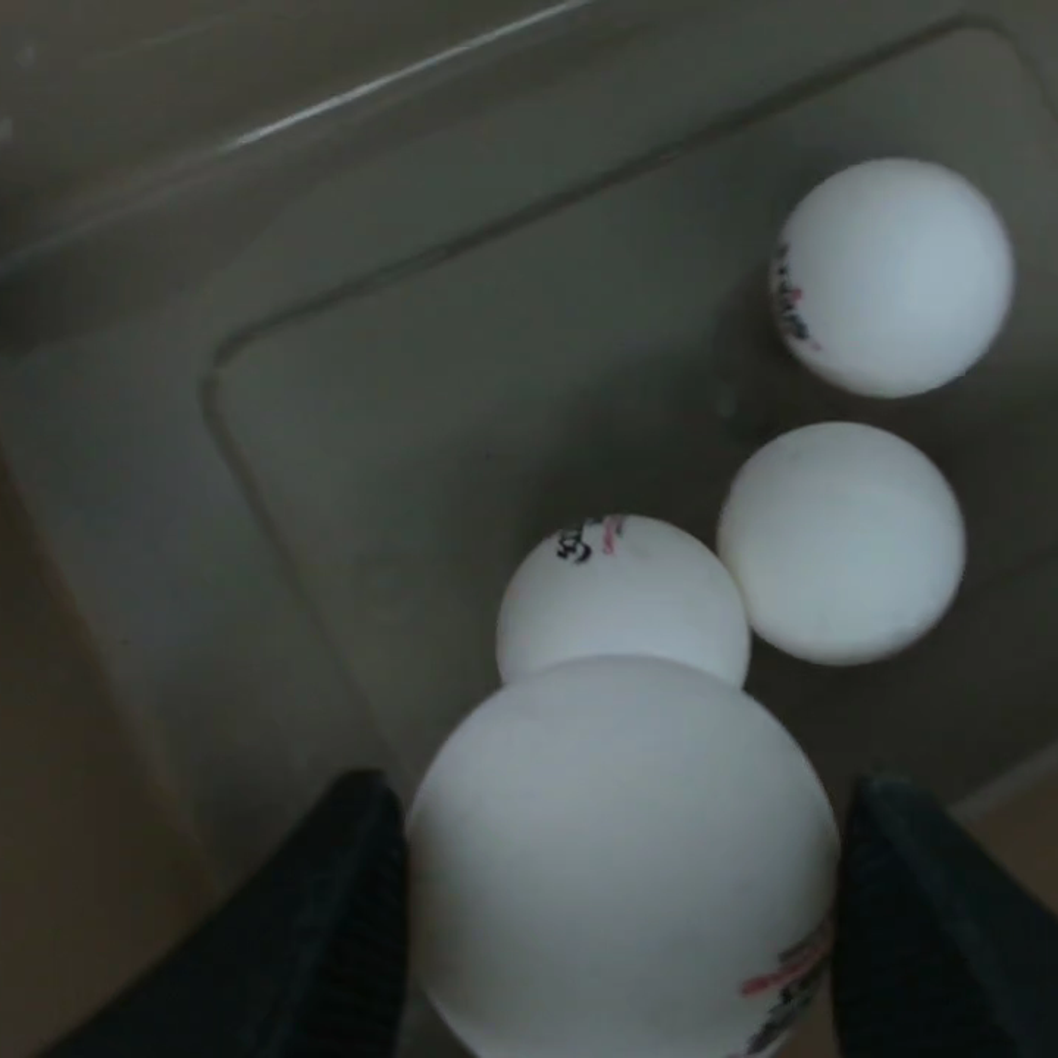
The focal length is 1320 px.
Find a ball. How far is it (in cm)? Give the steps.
Pixel: (892, 259)
Edge pixels: (772, 278), (1013, 278)
Apparent size = 1013 - 772 = 241 px
True size ≈ 4.2 cm
Depth = focal length * true size / apparent size = 1320 * 4.2 / 241 = 23.0 cm
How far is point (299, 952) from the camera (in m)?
0.085
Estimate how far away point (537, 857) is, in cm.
10.8
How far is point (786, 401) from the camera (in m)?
0.253
